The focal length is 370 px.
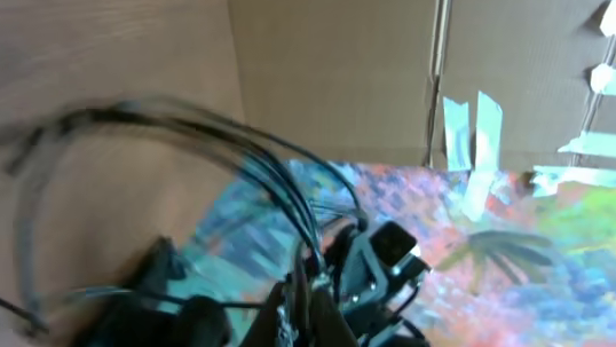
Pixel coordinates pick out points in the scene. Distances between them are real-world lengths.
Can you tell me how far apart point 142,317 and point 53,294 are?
0.099 metres

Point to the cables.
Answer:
[221, 136]

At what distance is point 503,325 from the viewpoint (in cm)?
111.9

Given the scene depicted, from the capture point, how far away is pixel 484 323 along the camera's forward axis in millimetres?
1134

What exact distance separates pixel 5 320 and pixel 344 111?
0.688 m

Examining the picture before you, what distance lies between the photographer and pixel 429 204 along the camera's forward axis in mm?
957

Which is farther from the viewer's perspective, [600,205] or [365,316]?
[600,205]

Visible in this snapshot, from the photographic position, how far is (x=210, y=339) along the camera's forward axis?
1.382ft

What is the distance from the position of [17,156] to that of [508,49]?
79.4cm

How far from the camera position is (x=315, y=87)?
0.842 m

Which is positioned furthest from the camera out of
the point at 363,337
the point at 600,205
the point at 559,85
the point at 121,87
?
the point at 600,205

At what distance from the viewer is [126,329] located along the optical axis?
438 mm

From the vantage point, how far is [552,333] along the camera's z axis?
109.3 cm

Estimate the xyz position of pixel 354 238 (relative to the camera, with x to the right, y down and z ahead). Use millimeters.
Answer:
(36, 51, 290)

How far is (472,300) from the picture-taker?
1095 mm

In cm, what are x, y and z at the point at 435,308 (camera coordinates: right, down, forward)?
(39.3, 41.6, 114.9)

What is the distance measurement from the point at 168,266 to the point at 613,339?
122.2 centimetres

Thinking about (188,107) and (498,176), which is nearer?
(188,107)
